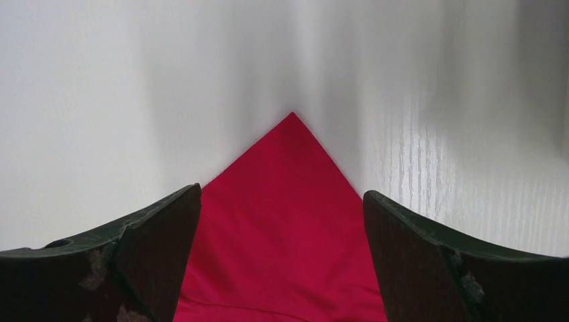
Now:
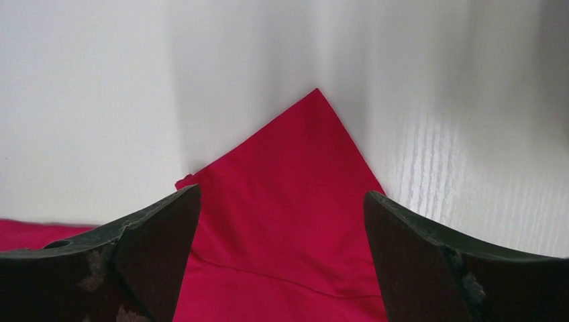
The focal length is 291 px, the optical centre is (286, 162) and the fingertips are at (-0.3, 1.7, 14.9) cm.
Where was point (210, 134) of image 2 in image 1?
[186, 167]
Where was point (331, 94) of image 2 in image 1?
[309, 115]
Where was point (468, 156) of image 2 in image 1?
[457, 171]
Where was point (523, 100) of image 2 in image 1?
[509, 108]
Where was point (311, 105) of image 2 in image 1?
[287, 130]
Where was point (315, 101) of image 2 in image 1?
[291, 126]
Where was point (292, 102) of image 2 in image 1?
[267, 130]
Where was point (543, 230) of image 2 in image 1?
[540, 242]
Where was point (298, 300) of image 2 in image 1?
out of view
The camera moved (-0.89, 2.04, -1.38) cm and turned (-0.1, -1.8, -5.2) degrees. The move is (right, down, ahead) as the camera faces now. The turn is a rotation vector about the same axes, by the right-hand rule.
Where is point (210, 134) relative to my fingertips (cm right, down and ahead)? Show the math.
Match in image 1: (186, 167)
Lens distortion: small
Without the rotation = (186, 167) rotated by (0.1, 1.8, 5.2) degrees = (196, 158)
Shift in y = 158 - 134 = 24 px
Pixels from centre = 158 - 162 = -4 px
Depth = (focal length × move down - pixels from centre × move ahead) / shift = (291 × 2.04 - (-4) × (-1.38)) / 24 = (593.64 - 5.52) / 24 = 588.12 / 24 = 24.5 cm
Right of the camera = (x - centre x) × depth / focal length = (210 - 286) × 24.5 / 291 = -6.4 cm
Down from the camera = (y - centre y) × depth / focal length = (134 - 162) × 24.5 / 291 = -2.4 cm
From the fingertips = (right, down, depth) - fingertips = (-6.4, -2.4, 24.5) - (-0.3, 1.7, 14.9) = (-6.1, -4.1, 9.6) cm
Would closing now pinch that exact spot? no
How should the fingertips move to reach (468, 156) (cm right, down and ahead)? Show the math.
Match in image 1: (457, 171)
Lens distortion: small
Without the rotation = (457, 171) rotated by (0.1, 1.8, 5.2) degrees = (468, 187)
Shift in y = 187 - 156 = 31 px
Pixels from centre = 187 - 162 = 25 px
Depth = (focal length × move down - pixels from centre × move ahead) / shift = (291 × 2.04 - 25 × (-1.38)) / 31 = (593.64 - (-34.5)) / 31 = 628.14 / 31 = 20.3 cm
Right of the camera ≈ 12.9 cm
Down from the camera ≈ -0.4 cm
From the fingertips = (right, down, depth) - fingertips = (12.9, -0.4, 20.3) - (-0.3, 1.7, 14.9) = (13.2, -2.1, 5.4) cm
Would closing now pinch that exact spot? no
